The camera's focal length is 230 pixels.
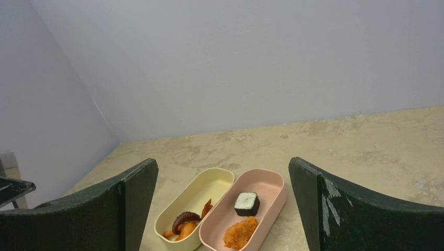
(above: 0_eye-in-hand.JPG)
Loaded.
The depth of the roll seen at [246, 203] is 43 cm.
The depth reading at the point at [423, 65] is 50 cm.
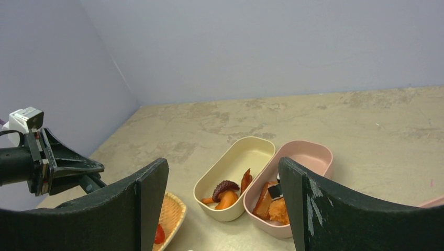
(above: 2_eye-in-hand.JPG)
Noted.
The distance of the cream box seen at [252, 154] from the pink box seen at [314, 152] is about 14 cm.
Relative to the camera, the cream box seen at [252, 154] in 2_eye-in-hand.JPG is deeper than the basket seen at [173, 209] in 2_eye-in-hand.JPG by 10 cm.
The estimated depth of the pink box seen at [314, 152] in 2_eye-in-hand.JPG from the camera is 45 cm.
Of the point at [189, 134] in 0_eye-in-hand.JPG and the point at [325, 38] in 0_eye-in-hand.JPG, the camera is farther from the point at [189, 134] in 0_eye-in-hand.JPG.
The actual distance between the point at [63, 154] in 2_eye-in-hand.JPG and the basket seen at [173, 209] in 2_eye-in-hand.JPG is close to 21 cm.
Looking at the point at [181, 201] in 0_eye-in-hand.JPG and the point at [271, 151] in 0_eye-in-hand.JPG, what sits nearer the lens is the point at [181, 201] in 0_eye-in-hand.JPG.
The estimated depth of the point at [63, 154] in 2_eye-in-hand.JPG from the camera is 39 cm.
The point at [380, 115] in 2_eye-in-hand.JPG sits 50 cm from the camera.
